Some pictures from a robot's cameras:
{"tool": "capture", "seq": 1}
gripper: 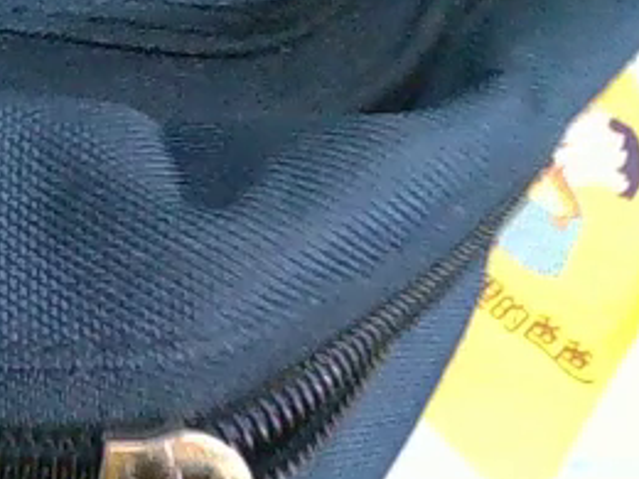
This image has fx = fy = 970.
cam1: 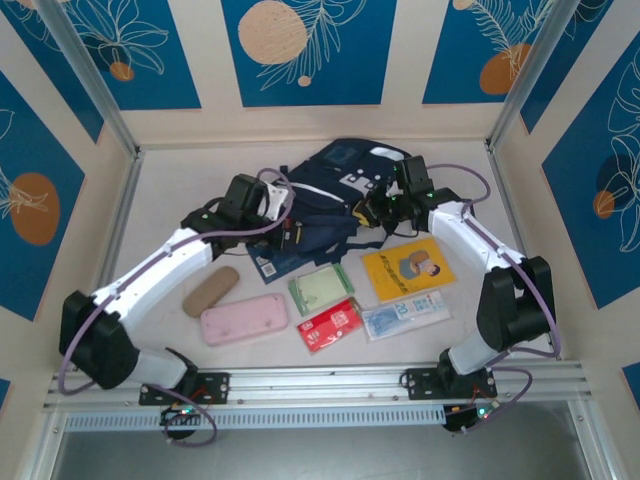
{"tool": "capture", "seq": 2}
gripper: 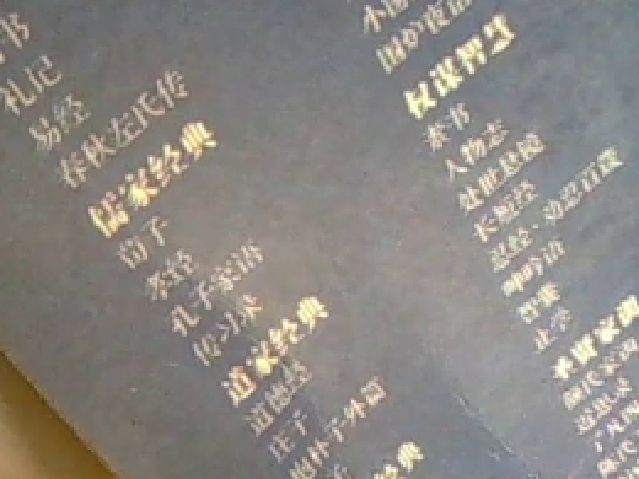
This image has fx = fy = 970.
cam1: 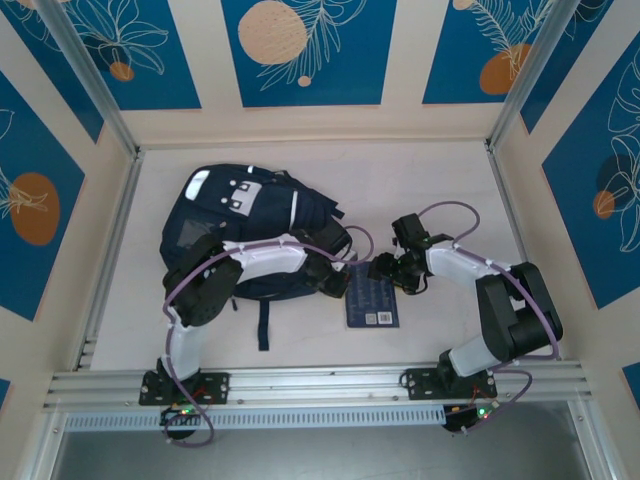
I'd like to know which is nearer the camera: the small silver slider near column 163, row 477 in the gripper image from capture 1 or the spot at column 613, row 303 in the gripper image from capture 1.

the small silver slider near column 163, row 477 in the gripper image from capture 1

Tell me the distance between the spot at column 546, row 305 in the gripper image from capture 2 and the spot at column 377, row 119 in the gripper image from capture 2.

25 mm

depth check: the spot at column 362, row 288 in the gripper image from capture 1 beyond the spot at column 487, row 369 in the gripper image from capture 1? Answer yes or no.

no

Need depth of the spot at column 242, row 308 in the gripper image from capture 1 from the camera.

88 mm

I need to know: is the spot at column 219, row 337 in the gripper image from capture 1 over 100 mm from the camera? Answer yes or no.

no

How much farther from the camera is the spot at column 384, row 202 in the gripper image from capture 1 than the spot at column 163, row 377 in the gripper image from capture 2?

25 mm

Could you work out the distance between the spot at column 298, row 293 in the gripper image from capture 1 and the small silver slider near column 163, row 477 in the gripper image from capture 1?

21 mm

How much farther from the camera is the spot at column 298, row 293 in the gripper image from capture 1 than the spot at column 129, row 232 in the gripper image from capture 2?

20 mm

